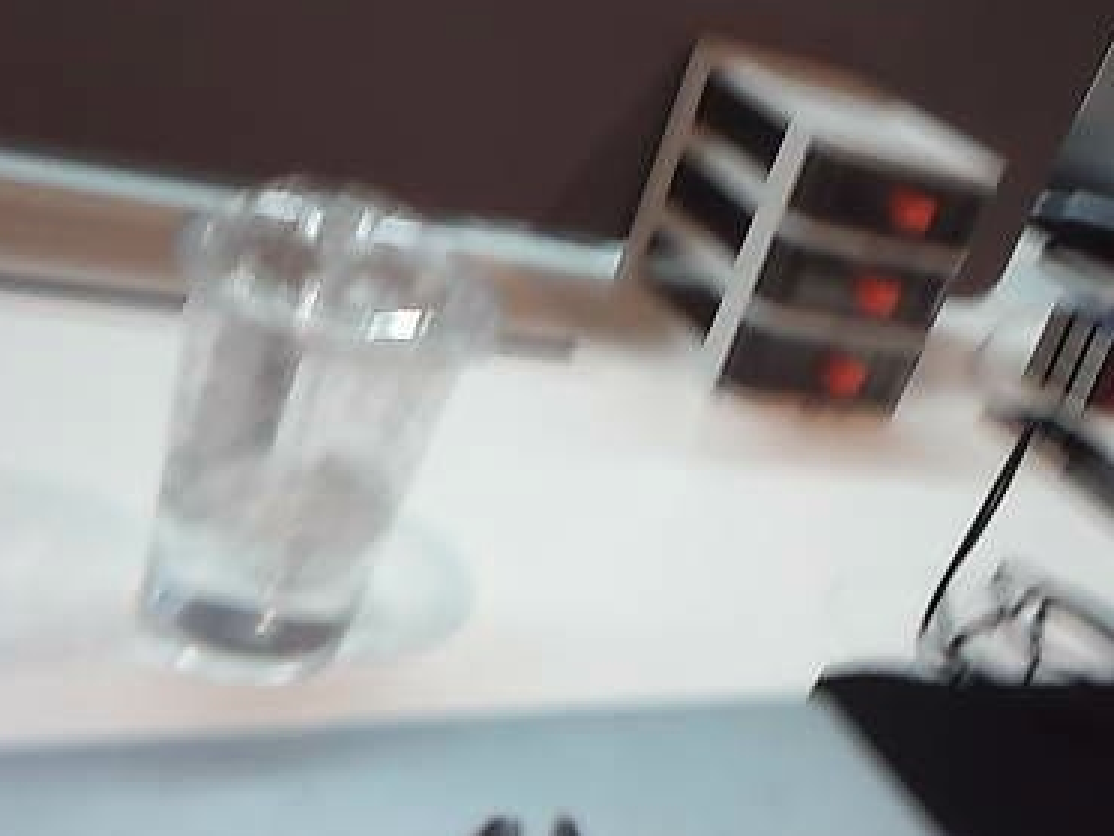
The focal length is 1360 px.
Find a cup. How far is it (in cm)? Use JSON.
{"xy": [333, 328], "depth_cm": 35.9}
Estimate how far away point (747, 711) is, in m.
0.44
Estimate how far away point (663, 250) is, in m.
0.82
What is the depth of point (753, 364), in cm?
73.9
